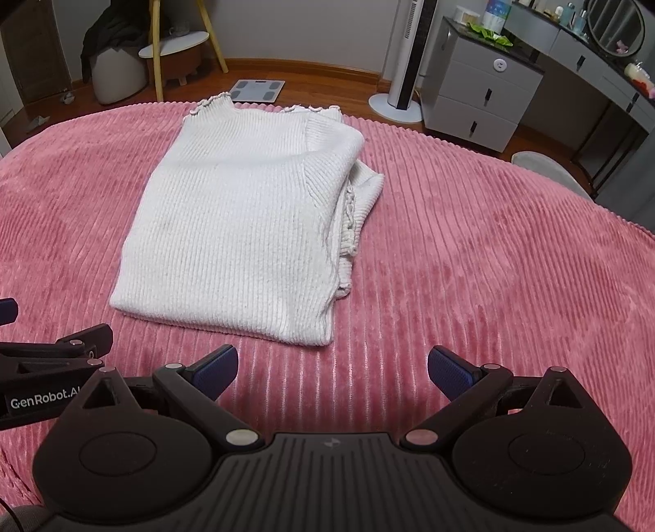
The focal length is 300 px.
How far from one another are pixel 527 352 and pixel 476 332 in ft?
0.17

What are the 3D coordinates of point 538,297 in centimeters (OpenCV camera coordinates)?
(20.8, 1.9, 25.9)

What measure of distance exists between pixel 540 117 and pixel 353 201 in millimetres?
1793

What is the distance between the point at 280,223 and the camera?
0.23 metres

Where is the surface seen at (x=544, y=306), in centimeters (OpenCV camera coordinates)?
(21.4, 2.8, 25.5)

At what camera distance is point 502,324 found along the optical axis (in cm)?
24.1

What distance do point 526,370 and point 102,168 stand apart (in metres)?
0.53

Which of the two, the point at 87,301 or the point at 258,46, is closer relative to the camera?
the point at 87,301

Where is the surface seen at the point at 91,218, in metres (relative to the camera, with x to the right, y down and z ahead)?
(-0.283, -0.071, 0.270)

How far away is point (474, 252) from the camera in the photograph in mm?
287

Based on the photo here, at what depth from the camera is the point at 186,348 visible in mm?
217

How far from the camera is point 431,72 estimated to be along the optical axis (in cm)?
109.1

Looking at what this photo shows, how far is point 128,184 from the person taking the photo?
0.973ft

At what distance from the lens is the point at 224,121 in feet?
1.00

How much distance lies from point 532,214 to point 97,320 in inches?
19.68

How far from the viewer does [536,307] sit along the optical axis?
25.2cm

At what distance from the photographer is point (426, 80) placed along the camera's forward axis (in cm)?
117.3

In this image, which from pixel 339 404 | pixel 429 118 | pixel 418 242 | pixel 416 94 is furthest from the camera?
pixel 416 94

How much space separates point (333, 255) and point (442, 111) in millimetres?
1189

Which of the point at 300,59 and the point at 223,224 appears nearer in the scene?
the point at 223,224

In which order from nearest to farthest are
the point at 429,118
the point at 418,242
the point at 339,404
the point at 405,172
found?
the point at 339,404 < the point at 418,242 < the point at 405,172 < the point at 429,118

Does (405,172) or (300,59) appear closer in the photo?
(405,172)

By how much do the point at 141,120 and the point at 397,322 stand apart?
457 millimetres
